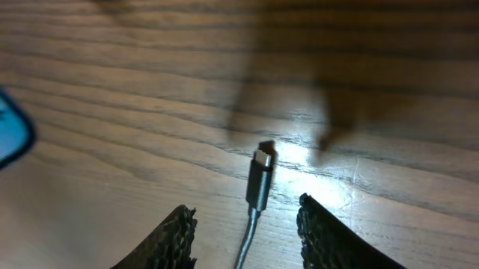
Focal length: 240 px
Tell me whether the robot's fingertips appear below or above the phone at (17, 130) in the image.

below

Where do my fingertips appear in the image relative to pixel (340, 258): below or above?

above

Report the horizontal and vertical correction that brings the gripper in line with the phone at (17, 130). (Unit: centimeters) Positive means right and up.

-15.8, 0.1

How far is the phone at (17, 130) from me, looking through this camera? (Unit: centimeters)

17.3

